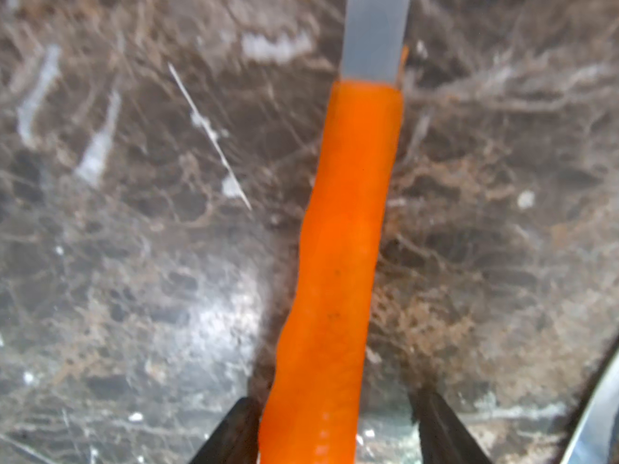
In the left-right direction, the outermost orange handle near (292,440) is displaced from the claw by 0.5 in left.
